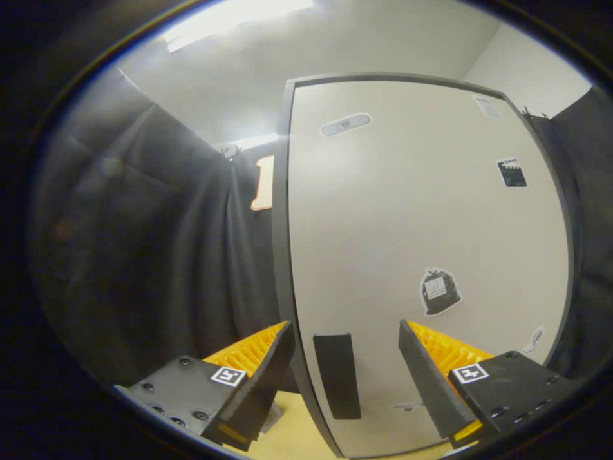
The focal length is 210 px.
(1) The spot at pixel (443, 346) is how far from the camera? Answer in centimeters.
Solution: 8.2 centimeters
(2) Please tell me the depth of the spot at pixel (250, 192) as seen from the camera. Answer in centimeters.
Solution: 93.4 centimeters
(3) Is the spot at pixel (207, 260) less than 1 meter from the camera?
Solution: yes
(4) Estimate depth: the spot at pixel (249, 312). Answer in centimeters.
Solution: 75.5 centimeters
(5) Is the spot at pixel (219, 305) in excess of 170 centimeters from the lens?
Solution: no
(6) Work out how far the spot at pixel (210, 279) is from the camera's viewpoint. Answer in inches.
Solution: 30.7 inches
